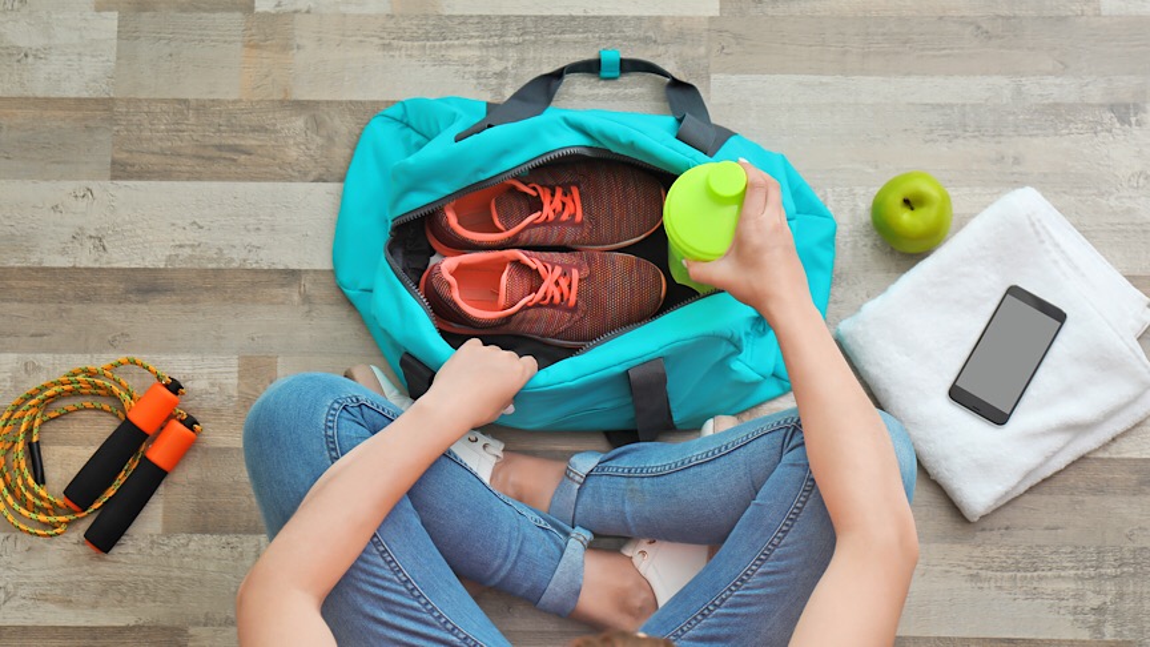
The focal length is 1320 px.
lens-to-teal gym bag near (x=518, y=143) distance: 1.30 metres
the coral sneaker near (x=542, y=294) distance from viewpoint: 1.32 metres
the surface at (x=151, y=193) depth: 1.43 metres
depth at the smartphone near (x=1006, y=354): 1.37 metres
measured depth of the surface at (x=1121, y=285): 1.38 metres
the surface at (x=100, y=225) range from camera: 1.43 metres
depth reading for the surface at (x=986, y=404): 1.36 metres
